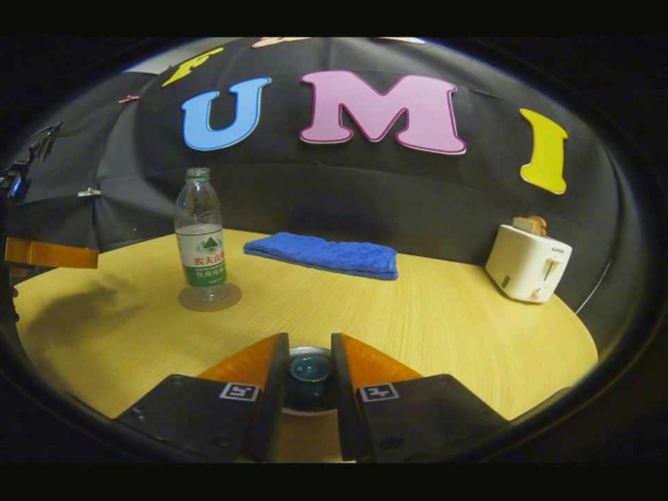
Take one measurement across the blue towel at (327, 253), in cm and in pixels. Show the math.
Physical span ≈ 32.6 cm
Edges: (248, 242), (395, 264)
Span in pixels = √((395 − 248)² + (264 − 242)²) = 149 px
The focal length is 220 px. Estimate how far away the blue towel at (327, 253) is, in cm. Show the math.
Distance = focal length × physical span / span in pixels = 220 × 32.6 / 149 = 48.1 cm
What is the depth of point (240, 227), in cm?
68.9
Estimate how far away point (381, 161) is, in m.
0.452
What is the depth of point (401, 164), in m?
0.439
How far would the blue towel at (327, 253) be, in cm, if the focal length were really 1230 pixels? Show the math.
Distance = focal length × physical span / span in pixels = 1230 × 32.6 / 149 = 269.1 cm
